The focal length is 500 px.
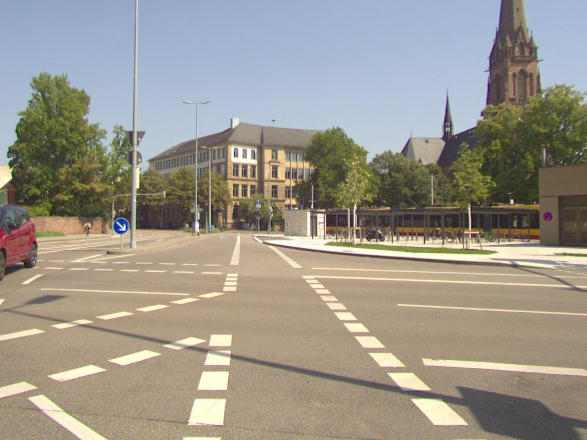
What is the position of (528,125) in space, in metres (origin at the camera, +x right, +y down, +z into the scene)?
(35.49, -14.10, 80.60)

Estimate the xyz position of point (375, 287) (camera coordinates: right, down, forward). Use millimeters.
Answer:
(1683, 1367, 10864)

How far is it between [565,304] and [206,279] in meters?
7.09

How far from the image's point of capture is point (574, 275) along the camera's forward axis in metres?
14.2

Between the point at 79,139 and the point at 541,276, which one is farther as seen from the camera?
the point at 79,139

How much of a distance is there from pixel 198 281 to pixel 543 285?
7.40 m

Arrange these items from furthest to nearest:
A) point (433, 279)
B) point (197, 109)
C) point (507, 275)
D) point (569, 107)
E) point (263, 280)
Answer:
point (569, 107) → point (197, 109) → point (507, 275) → point (433, 279) → point (263, 280)

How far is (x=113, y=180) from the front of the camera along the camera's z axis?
234ft

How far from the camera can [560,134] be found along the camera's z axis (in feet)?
244

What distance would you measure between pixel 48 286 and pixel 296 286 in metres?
5.17

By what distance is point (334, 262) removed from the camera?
1753 cm

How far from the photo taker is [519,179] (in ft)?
246

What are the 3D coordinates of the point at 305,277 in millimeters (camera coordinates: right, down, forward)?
(242, 1338, 12184)

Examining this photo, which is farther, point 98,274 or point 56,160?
point 56,160

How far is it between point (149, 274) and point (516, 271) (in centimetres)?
1023

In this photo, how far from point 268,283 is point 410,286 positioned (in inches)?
118

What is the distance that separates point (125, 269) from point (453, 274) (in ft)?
28.8

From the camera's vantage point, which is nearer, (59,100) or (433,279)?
(433,279)

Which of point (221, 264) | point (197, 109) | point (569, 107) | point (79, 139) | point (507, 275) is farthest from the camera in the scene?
point (569, 107)

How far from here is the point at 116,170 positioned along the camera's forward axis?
71.2 m

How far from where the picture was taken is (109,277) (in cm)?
1187

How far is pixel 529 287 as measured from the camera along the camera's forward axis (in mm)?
11038

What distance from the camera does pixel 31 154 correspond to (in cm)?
6860
